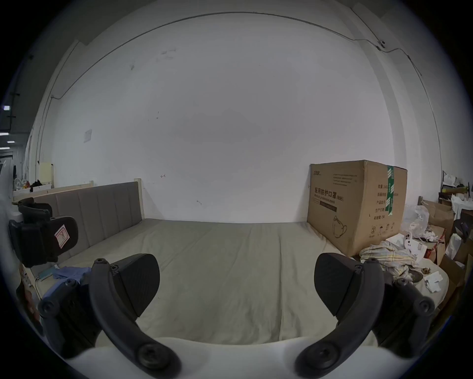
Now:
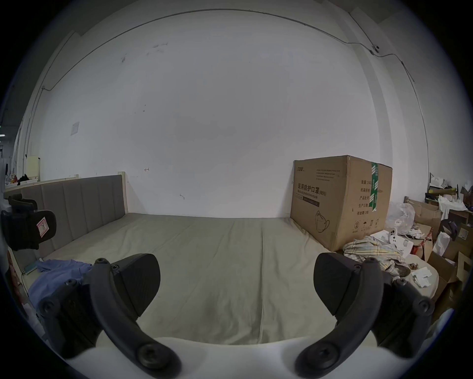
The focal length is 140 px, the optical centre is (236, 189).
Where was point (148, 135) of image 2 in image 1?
[164, 141]
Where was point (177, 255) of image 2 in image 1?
[196, 262]
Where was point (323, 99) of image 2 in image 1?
[336, 100]
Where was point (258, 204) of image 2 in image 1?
[275, 209]
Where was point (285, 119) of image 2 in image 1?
[300, 122]
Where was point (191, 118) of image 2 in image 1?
[205, 124]
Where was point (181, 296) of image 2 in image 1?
[202, 304]
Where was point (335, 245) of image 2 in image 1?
[352, 250]
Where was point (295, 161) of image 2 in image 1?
[311, 165]
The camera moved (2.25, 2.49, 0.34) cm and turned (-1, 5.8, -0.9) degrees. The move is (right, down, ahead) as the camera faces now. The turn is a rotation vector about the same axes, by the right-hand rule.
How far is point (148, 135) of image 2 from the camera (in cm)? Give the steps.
Same point in image 1: (164, 141)
Lens distortion: too large to triangulate
Depth by eye ≈ 99.8 cm
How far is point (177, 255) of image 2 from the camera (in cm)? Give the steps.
Same point in image 1: (196, 262)
Lens distortion: too large to triangulate
Depth by eye ≈ 55.6 cm
